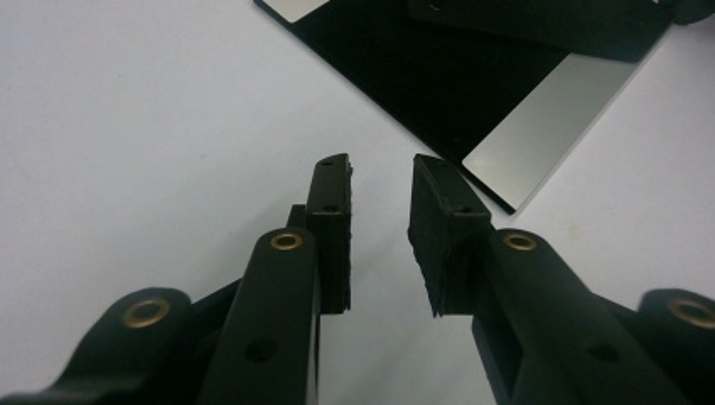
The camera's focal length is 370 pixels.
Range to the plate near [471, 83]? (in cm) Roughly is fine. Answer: 17 cm
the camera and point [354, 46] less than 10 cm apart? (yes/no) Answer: No
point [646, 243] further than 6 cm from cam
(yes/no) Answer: Yes
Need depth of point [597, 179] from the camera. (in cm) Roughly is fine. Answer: 16 cm
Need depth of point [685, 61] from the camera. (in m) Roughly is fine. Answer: 0.20 m
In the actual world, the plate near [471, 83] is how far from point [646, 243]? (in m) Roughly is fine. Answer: 0.10 m
